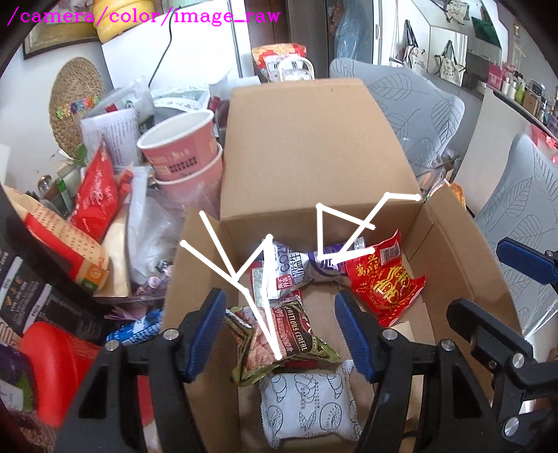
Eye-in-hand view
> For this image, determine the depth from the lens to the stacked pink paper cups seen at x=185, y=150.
0.174 m.
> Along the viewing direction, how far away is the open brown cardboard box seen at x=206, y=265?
0.171 m.
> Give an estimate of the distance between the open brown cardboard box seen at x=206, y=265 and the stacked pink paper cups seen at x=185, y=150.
0.108 m.
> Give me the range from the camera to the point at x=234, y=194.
0.220 m.
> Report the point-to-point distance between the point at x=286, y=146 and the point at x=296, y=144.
0.012 m.
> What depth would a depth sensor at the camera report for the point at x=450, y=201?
0.167 m.
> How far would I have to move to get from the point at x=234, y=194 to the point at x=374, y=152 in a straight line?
0.174 m.
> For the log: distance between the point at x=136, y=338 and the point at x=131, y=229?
0.133 m.
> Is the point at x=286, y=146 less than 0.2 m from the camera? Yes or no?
No.
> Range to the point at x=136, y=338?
0.199 m.
